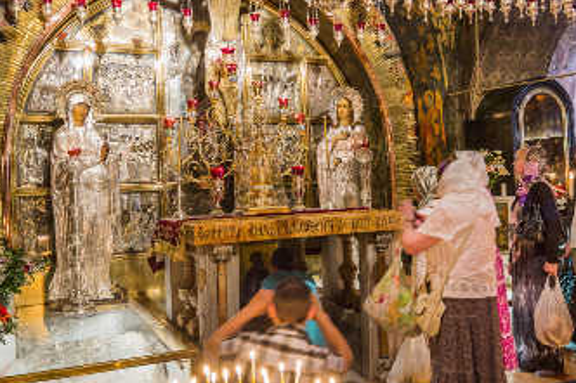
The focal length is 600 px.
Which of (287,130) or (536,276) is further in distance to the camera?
(287,130)

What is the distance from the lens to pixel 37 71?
8.35 m

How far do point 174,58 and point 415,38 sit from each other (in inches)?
166

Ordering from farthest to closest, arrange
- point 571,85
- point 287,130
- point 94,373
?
point 571,85
point 287,130
point 94,373

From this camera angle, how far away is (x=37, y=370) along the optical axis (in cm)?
550

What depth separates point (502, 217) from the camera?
1039 centimetres

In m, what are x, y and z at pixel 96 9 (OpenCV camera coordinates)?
(-2.72, -2.60, 8.75)

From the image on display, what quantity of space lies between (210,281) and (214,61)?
15.4ft

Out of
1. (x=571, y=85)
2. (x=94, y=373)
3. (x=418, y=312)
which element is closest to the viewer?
(x=418, y=312)

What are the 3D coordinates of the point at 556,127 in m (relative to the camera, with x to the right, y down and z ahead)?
(5.45, -1.30, 11.91)

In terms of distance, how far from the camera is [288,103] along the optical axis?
33.2ft

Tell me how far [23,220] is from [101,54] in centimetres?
262

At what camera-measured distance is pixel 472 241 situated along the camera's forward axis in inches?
150

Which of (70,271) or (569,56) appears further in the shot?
(569,56)

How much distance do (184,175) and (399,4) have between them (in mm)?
4843

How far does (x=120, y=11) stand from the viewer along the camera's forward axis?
9.04 metres

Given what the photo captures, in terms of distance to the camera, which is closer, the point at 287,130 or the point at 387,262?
the point at 387,262

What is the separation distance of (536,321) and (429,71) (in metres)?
6.06

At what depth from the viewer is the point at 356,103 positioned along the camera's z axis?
10.00m

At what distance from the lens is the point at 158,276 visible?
9.17 metres

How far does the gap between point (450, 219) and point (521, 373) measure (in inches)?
114

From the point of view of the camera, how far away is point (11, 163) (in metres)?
8.15

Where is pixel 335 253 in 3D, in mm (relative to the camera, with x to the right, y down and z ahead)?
(585, 749, 7158)
